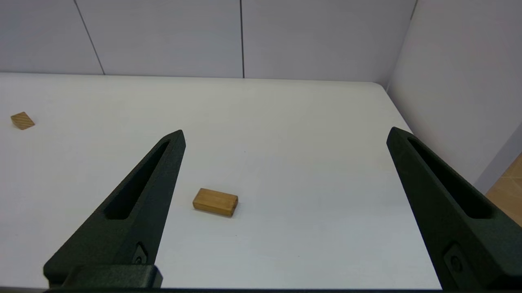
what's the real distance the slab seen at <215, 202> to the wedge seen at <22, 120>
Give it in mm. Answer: I'd say 452mm.
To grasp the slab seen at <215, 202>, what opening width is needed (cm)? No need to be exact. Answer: 3cm or so.
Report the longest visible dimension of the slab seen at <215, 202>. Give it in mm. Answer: My estimate is 56mm.
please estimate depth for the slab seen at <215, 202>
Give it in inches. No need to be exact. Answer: Estimated at 13in.
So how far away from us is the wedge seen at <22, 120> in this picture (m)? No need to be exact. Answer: 0.51m from the camera.
